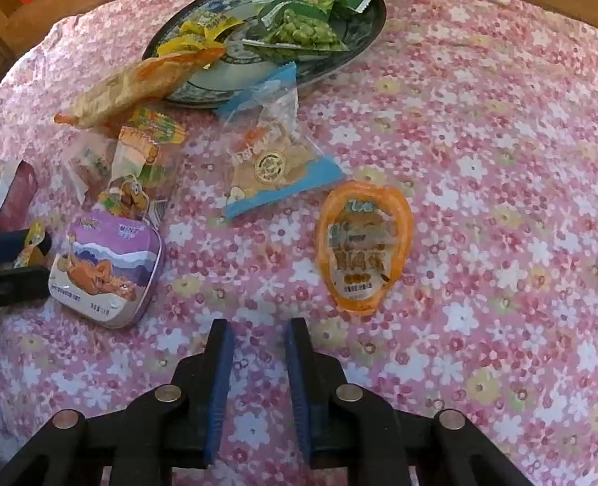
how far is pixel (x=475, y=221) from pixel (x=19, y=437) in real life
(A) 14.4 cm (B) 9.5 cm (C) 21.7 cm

C

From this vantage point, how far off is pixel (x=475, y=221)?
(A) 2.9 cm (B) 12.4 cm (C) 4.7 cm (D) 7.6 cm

B

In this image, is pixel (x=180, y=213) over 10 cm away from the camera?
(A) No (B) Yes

B

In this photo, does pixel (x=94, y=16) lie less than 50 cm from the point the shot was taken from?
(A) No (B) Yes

B

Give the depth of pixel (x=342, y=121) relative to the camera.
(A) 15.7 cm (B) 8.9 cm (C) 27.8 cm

A

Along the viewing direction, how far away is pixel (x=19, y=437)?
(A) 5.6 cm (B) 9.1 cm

B

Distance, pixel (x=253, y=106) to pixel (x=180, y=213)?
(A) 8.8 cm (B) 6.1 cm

B

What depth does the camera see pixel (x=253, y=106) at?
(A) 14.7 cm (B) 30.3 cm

A

